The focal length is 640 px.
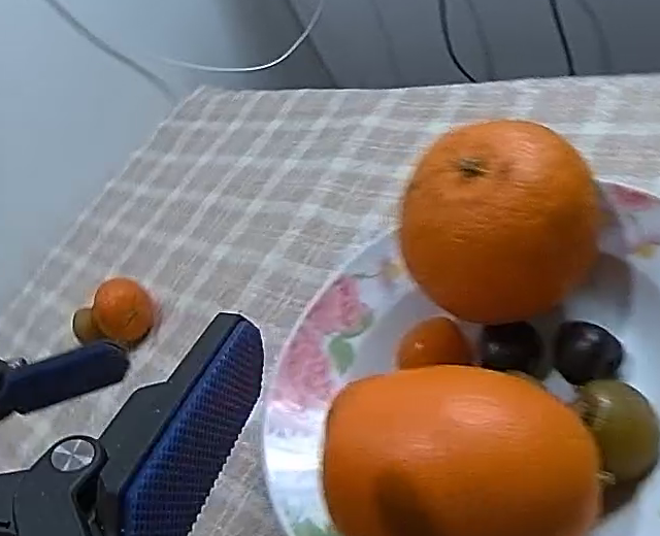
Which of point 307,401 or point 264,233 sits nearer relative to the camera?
point 307,401

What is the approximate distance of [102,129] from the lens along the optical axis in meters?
0.55

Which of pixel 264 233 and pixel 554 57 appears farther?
pixel 554 57

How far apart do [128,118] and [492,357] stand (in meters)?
0.45

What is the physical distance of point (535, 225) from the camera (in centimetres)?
19.3

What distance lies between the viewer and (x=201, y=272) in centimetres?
38.7

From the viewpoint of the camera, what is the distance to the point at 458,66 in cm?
61.0

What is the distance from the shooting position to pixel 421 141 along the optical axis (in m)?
0.36

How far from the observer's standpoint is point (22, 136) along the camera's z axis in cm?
48.9

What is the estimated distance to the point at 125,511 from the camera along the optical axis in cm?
7.8

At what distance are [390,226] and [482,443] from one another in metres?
0.20

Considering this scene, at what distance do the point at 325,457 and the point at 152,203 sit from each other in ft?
1.15

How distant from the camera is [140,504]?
80mm

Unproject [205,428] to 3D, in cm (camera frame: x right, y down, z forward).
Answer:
(-2.1, 2.6, 10.1)

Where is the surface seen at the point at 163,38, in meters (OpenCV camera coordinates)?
(-0.169, -0.210, 0.572)

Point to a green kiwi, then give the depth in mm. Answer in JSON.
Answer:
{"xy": [626, 421], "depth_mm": 170}

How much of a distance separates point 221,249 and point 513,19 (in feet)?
1.12

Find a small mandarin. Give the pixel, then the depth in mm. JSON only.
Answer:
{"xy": [121, 307], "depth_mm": 361}

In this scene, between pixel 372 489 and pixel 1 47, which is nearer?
pixel 372 489
